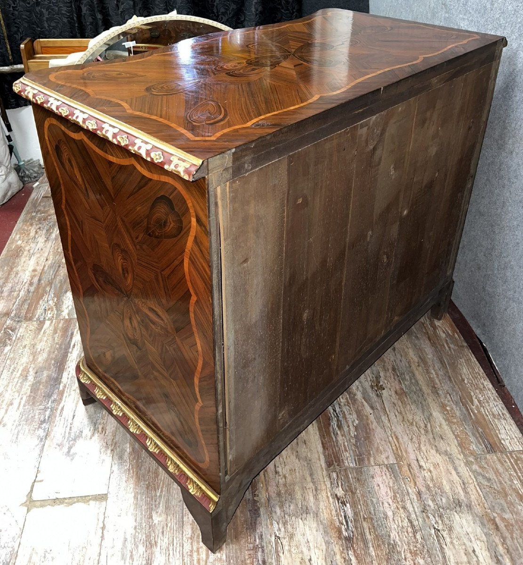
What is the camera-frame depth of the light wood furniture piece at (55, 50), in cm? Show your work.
Opposite edges: (21, 57), (90, 40)
True span across the view: about 28.6 cm
Span in pixels = sqrt((90 - 21)^2 + (57 - 40)^2) = 71 px
Focal length: about 550 px
Depth = focal length * true span / span in pixels = 550 * 28.6 / 71 = 221.5 cm
